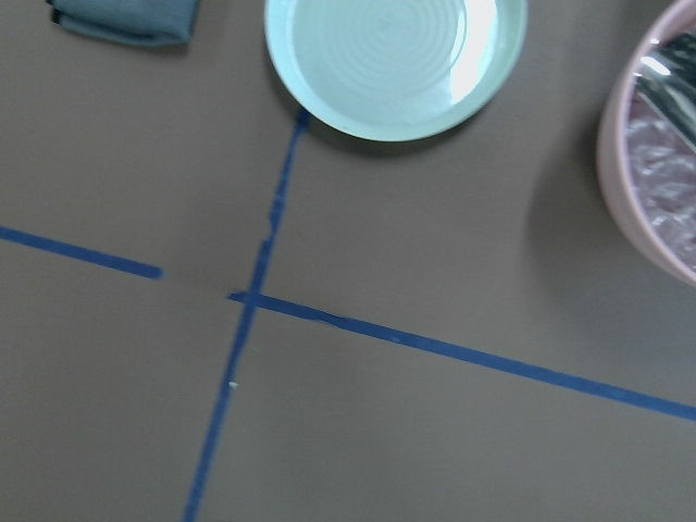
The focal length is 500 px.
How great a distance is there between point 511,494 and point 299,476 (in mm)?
159

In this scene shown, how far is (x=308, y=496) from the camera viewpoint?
0.380 m

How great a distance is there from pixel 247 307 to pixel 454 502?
0.214 metres

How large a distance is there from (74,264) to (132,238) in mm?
50

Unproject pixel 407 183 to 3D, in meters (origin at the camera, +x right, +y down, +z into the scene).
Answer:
(0.044, -0.058, 0.381)

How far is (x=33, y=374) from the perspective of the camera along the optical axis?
0.391 metres

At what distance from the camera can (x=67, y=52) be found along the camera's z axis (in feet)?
1.291

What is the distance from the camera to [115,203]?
1.279 ft

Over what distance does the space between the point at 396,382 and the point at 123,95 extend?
1.002 feet

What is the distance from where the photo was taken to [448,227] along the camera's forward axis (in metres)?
0.379

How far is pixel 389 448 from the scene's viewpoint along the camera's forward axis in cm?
37.8

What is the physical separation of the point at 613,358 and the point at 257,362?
0.267m

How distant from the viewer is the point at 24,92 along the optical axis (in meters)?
0.394

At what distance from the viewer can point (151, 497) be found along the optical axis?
38.5cm

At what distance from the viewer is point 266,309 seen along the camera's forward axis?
0.384 meters

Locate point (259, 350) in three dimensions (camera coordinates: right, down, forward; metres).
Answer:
(-0.069, 0.070, 0.383)

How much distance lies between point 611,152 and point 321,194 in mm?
197

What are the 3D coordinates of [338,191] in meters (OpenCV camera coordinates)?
(-0.008, -0.051, 0.383)
